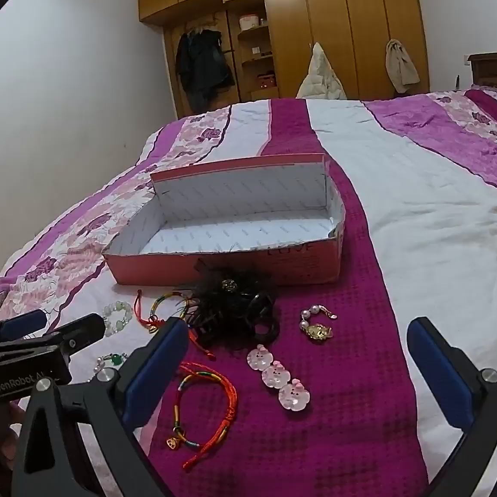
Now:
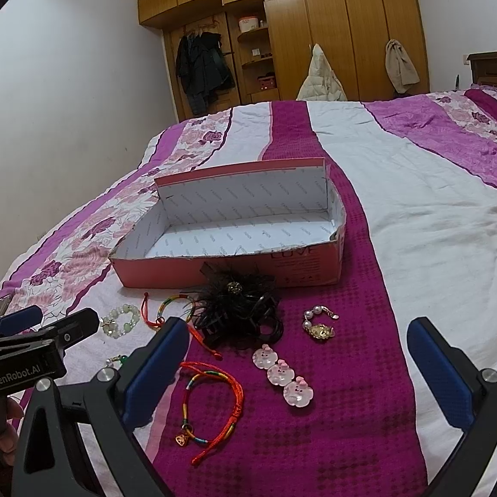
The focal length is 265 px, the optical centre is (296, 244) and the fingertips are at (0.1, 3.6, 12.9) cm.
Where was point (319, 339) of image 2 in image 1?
[316, 339]
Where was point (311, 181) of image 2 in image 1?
[310, 178]
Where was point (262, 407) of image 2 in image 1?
[257, 410]
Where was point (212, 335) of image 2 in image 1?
[205, 335]
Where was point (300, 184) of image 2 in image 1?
[299, 180]
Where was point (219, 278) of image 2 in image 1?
[214, 275]
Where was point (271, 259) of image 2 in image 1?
[268, 256]
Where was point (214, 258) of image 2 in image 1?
[209, 254]
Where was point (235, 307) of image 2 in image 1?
[230, 306]
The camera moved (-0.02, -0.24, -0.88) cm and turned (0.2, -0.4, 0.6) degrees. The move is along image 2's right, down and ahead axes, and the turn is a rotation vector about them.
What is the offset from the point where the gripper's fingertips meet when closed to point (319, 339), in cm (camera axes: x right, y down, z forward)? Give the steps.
Match in image 1: (316, 339)
Lens distortion: small
With the camera's turn undone = (316, 339) rotated by (-0.2, 0.4, -0.6) degrees = (319, 340)
Shift in y = 340 - 339 = 1 px, too small to triangulate
Depth: about 19.8 cm
Right of the camera: about 1.8 cm
Down from the camera: about 7.5 cm
From the fingertips = (right, down, depth) - fingertips = (1.8, 7.5, 19.8) - (0.1, 3.6, 12.9) = (1.7, 3.9, 6.9) cm
Between the fingers? no
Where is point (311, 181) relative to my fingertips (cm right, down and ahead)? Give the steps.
Match in image 1: (310, 178)
Lens distortion: small
With the camera's turn undone = (310, 178) rotated by (-0.2, 0.4, -0.6) degrees = (311, 179)
Shift in y = 179 - 181 = -2 px, too small to triangulate
Depth: about 36.0 cm
Right of the camera = (x - centre x) * depth / focal length = (311 - 296) * 36.0 / 265 = 2.0 cm
Down from the camera = (y - centre y) * depth / focal length = (181 - 244) * 36.0 / 265 = -8.6 cm
From the fingertips = (right, down, depth) - fingertips = (2.0, -8.6, 36.0) - (0.1, 3.6, 12.9) = (1.9, -12.2, 23.1) cm
Between the fingers? no
